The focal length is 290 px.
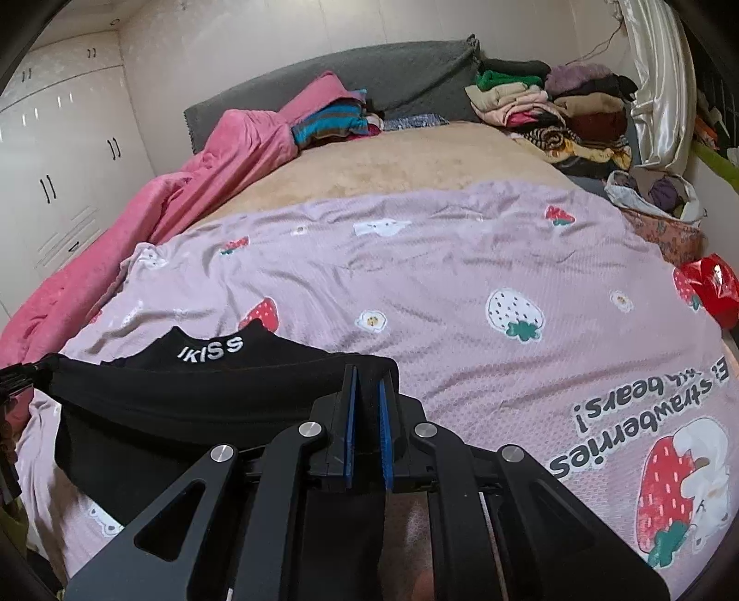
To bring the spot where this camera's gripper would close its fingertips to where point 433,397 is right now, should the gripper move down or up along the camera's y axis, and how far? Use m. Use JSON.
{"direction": "down", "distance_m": 0.038}

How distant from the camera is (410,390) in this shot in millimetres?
220

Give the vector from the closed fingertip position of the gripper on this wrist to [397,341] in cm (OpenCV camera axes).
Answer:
(2.7, -0.2, 13.1)

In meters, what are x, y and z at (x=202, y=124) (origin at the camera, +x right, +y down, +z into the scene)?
(-1.263, -1.370, 1.570)

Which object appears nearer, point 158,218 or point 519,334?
point 519,334

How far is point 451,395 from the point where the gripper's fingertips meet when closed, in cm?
10.8

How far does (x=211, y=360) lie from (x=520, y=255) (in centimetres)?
38.9

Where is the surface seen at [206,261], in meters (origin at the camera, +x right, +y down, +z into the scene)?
(-0.306, -0.080, 0.474)

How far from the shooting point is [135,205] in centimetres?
65.0

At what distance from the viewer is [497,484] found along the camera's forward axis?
58 millimetres

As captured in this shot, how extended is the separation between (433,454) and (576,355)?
0.21 meters

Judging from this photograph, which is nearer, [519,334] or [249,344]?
[519,334]

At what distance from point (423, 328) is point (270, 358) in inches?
5.93

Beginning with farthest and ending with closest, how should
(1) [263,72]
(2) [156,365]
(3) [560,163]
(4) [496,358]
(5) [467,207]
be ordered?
(1) [263,72] → (3) [560,163] → (5) [467,207] → (2) [156,365] → (4) [496,358]

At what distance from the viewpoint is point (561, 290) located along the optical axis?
267 millimetres

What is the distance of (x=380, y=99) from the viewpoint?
143.9 cm

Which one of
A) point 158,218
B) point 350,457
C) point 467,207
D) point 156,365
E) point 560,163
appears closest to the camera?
point 350,457

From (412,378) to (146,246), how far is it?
0.76 metres

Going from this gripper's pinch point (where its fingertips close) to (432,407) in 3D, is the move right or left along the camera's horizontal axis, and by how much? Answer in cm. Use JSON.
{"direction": "right", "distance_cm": 4.9}

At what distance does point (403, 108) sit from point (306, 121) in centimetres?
63.6

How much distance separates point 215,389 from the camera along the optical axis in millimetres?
169

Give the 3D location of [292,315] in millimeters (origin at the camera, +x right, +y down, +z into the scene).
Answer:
(-85, 13, 317)

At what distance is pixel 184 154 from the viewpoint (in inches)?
74.97

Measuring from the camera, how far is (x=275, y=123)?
1.20 m

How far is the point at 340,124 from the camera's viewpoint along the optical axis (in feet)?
4.19

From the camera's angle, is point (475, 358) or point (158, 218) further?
point (158, 218)

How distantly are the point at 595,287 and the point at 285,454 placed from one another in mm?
355
